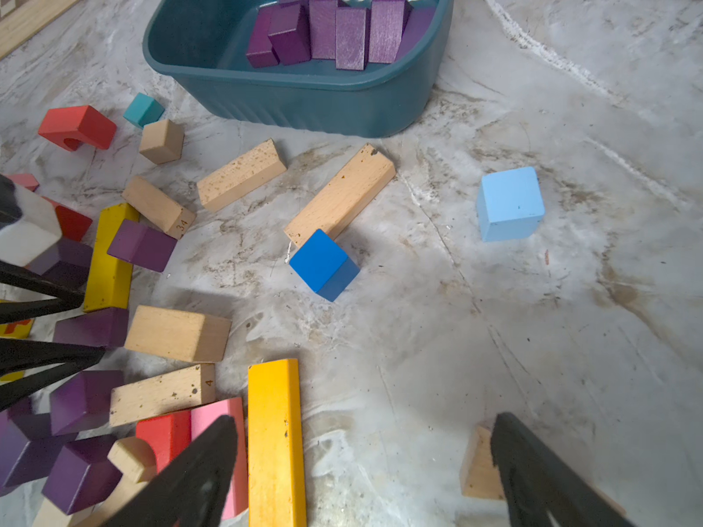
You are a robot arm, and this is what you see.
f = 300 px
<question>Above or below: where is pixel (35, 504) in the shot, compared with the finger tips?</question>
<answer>Pixel (35, 504) appears below the finger tips in the shot.</answer>
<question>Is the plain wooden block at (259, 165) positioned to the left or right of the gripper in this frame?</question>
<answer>Confirmed: left.</answer>
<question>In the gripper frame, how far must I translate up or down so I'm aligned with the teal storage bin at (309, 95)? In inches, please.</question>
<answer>The gripper's vertical error to the teal storage bin at (309, 95), expressed in its own frame, is 4 in up.</answer>
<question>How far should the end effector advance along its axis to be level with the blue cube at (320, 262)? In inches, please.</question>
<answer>4 in.</answer>
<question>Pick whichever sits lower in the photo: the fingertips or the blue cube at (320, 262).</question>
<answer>The fingertips are lower in the photo.</answer>
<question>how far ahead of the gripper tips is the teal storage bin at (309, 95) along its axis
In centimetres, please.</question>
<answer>17 cm or so.</answer>
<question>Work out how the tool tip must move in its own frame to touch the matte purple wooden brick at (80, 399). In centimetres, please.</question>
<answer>It's 19 cm to the left, 8 cm down and 8 cm forward.</answer>
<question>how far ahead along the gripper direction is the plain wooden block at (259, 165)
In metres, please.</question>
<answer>0.18 m ahead.</answer>
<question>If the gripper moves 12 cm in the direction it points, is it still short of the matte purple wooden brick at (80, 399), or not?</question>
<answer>No</answer>
